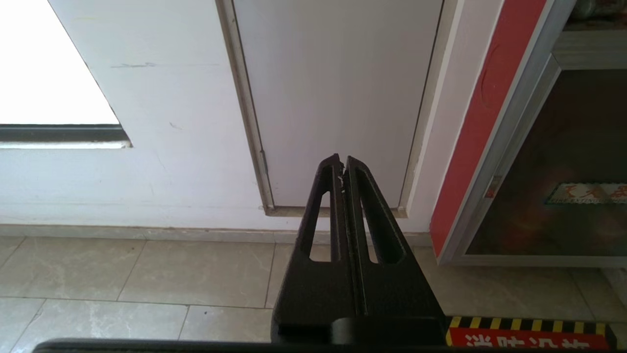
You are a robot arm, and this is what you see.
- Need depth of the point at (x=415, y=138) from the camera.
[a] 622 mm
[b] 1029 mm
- b
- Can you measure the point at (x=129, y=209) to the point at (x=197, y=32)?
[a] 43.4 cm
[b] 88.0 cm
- b
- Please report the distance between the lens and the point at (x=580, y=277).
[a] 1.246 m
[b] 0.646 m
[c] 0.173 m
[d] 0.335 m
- a
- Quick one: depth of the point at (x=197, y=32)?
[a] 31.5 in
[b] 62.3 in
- a
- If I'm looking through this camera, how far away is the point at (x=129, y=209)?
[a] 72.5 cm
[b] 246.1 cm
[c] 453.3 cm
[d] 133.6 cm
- d
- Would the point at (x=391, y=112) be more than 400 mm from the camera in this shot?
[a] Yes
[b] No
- a
